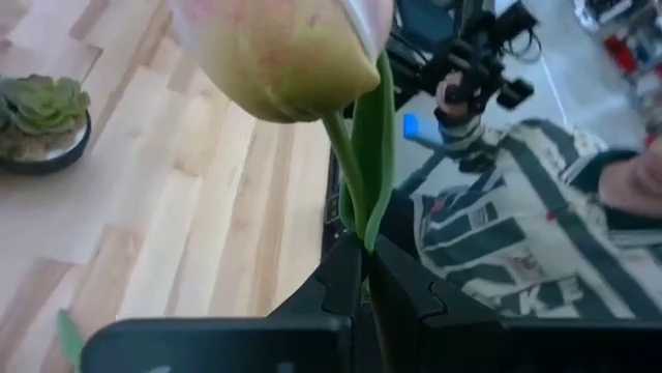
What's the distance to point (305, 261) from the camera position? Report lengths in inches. Around 19.5in.
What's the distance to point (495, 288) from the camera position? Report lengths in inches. Around 30.7in.
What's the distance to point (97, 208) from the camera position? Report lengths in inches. Around 14.9in.
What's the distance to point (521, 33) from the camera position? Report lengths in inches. Around 26.4in.
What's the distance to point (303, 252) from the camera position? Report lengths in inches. Around 19.7in.
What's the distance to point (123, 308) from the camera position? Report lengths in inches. Around 14.0in.
